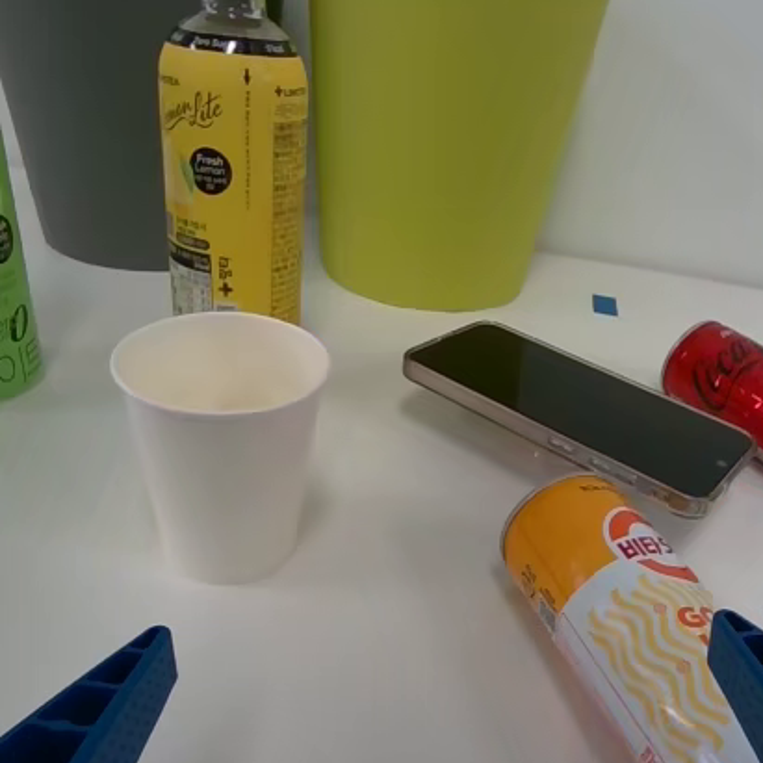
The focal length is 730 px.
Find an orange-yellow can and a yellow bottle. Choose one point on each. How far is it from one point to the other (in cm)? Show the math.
Orange-yellow can: at (650, 667), depth ≈ 20.6 cm
Yellow bottle: at (232, 149), depth ≈ 30.5 cm
Difference across the image ≈ 23.7 cm
Depth difference = 30.5 - 20.6 = 9.9 cm
Total distance = √(difference across the image² + depth difference²) = √(23.7² + 9.9²) = 25.7 cm
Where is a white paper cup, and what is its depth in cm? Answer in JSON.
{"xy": [219, 448], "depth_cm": 22.6}
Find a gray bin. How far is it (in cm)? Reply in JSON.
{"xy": [112, 56], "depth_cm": 41.2}
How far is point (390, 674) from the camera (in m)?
0.248
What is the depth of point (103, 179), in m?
0.456
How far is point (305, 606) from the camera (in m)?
0.268
